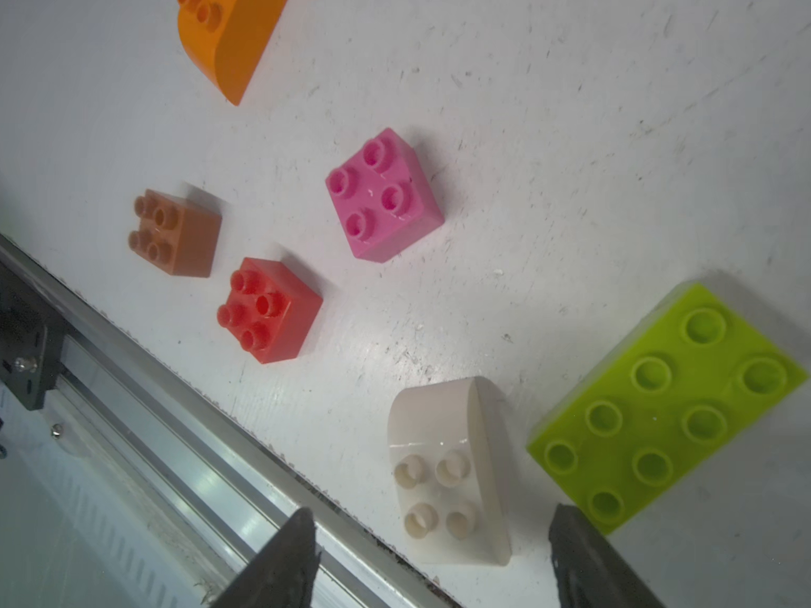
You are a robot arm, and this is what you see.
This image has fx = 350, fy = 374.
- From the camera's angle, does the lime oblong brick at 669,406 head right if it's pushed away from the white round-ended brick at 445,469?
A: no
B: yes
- B
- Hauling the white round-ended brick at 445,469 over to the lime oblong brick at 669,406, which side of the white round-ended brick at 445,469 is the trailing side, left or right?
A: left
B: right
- A
